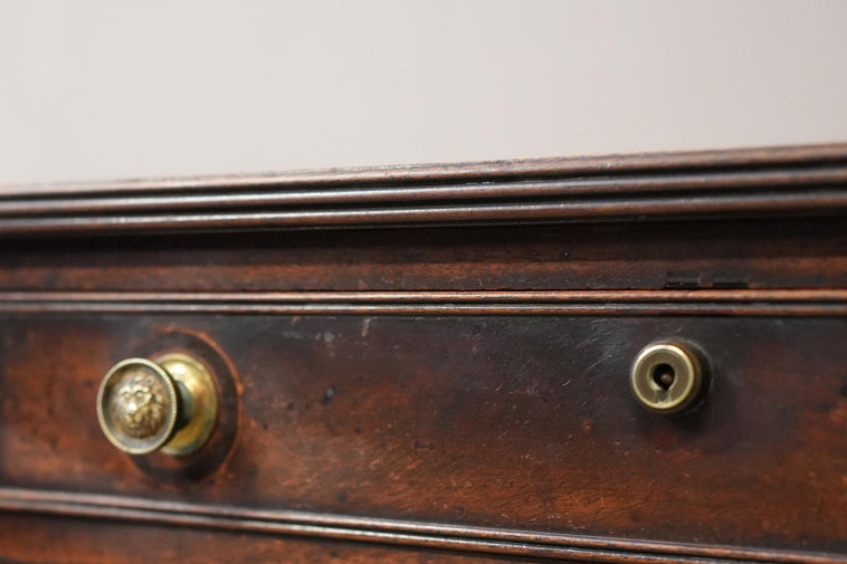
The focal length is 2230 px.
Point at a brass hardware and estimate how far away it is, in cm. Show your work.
Position in the image: (158, 404)
Edge pixels: (98, 410), (215, 399)
Size in pixels = √((215 - 98)² + (410 - 399)²) = 118 px
Actual size ≈ 4.0 cm
Depth = focal length × actual size / size in pixels = 2230 × 4.0 / 118 = 75.6 cm
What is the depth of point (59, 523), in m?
0.814
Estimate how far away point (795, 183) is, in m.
0.663
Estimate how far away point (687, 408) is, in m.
0.688
